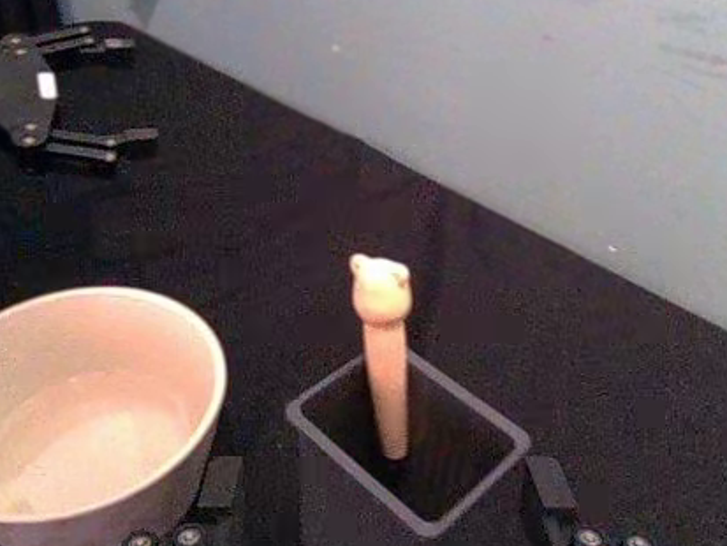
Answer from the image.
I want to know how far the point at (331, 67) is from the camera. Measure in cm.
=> 63.0 centimetres
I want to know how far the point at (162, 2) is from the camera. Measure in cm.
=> 78.4 centimetres
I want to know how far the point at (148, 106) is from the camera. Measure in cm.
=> 67.3 centimetres
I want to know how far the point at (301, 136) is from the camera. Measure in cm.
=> 63.6 centimetres
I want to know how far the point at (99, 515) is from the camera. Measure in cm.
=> 25.8 centimetres
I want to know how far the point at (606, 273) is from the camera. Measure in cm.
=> 48.9 centimetres
